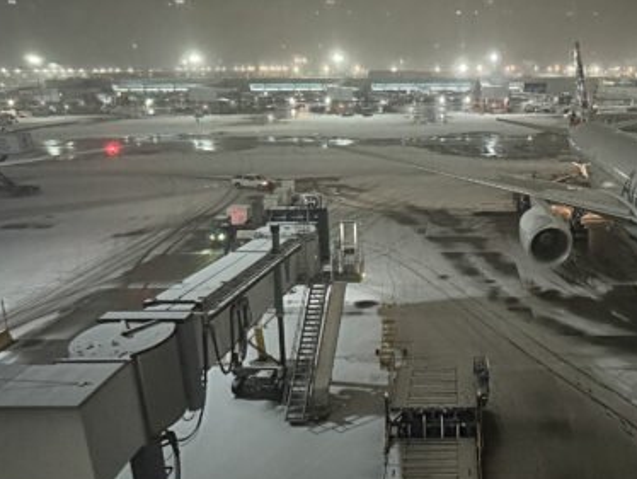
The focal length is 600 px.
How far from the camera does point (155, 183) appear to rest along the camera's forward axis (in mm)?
46133

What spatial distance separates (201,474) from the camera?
13346 millimetres

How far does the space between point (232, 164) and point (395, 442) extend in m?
42.2

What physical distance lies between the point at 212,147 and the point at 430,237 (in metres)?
39.3

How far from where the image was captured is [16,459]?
594 centimetres

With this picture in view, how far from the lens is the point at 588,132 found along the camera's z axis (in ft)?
104

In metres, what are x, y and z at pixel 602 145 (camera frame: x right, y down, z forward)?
(14.30, -4.75, 27.71)

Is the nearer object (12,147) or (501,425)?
(501,425)

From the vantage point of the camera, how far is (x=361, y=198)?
3784cm

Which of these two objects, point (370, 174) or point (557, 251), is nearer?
point (557, 251)

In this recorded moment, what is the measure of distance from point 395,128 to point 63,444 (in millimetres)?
70648

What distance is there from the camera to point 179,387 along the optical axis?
7.80m

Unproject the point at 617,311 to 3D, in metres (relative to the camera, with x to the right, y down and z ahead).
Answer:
(10.10, 2.46, 18.60)

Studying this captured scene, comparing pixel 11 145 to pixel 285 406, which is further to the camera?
pixel 11 145

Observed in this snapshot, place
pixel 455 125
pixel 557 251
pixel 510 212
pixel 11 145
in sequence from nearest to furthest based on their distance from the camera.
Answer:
1. pixel 557 251
2. pixel 510 212
3. pixel 11 145
4. pixel 455 125

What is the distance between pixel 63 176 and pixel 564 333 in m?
43.4

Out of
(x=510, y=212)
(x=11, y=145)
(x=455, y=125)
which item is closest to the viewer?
(x=510, y=212)

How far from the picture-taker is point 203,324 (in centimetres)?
834

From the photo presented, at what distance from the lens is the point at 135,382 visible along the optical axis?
6910 mm

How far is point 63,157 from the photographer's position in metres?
57.4

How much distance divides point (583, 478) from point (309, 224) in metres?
8.25

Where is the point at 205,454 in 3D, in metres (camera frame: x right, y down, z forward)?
(-2.28, 4.64, 14.00)

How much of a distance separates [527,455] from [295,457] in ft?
16.4
